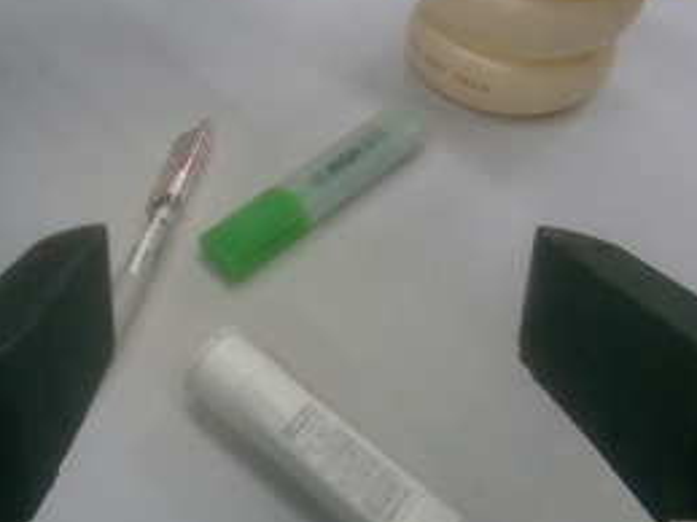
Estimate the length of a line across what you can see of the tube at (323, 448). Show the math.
Physical size: about 2.3 cm
Endpoints: (296, 482), (346, 422)
Apparent size = sqrt((346 - 296)^2 + (482 - 422)^2) = 78 px
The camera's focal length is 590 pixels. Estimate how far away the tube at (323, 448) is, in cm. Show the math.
Distance from the camera = focal length * physical size / apparent size = 590 * 2.3 / 78 = 17.4 cm
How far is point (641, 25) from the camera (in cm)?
34.1
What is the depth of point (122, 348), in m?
0.214
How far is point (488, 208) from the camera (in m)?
0.253
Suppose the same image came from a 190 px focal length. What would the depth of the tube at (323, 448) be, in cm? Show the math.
Distance from the camera = focal length * physical size / apparent size = 190 * 2.3 / 78 = 5.6 cm
